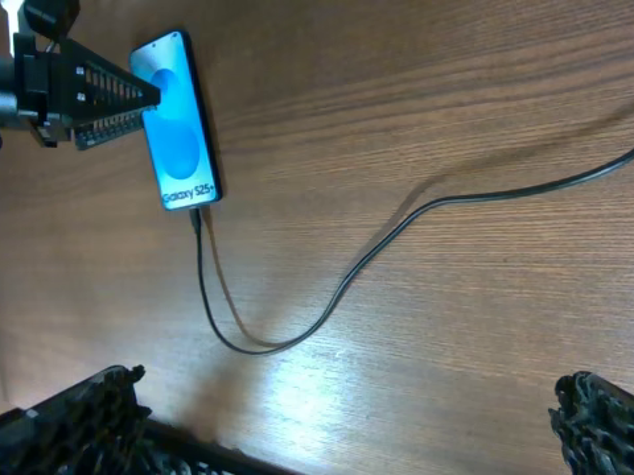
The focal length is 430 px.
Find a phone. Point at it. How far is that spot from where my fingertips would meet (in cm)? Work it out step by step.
Where the fingertips would meet: pixel (342, 393), depth ~ 9.5 cm
Phone: pixel (181, 149), depth ~ 41.3 cm
Forward = object depth - fingertip depth = 41.3 - 9.5 = 31.8 cm
Right of the fingertips ~ -15.6 cm
Down from the fingertips ~ -11.9 cm
Straight-line distance = sqrt(forward**2 + right**2 + down**2) = sqrt(31.8**2 + (-15.6)**2 + (-11.9)**2) = 37.4 cm
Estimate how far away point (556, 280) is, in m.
0.260
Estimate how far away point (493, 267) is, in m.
0.279
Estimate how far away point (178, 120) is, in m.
0.407
